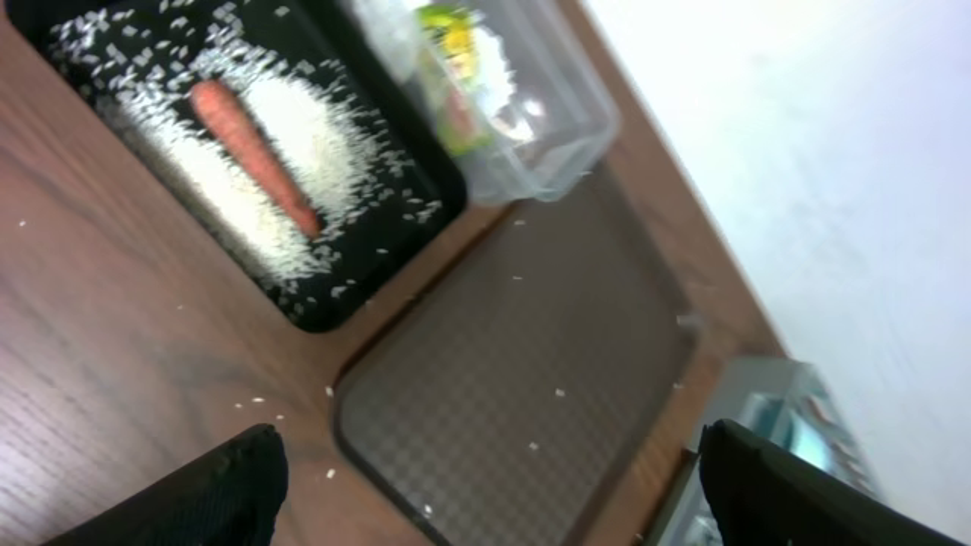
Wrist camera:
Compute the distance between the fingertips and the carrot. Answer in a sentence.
The carrot is 0.343 meters away.
